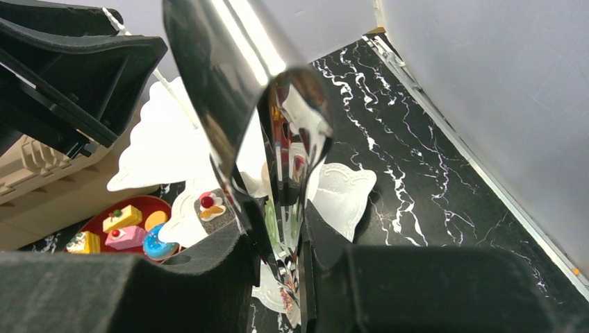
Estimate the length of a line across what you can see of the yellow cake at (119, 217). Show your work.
True size ≈ 7.3 cm
Edges: (103, 222), (141, 212)
Size in pixels = √((141 − 103)² + (222 − 212)²) = 39 px
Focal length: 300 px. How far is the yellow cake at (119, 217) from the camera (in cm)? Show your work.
Depth = focal length × true size / size in pixels = 300 × 7.3 / 39 = 56.2 cm
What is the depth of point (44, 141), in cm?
16.4
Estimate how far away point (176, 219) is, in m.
0.39
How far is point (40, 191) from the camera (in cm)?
55.5
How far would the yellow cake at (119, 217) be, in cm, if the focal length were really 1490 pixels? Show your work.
Depth = focal length × true size / size in pixels = 1490 × 7.3 / 39 = 278.9 cm
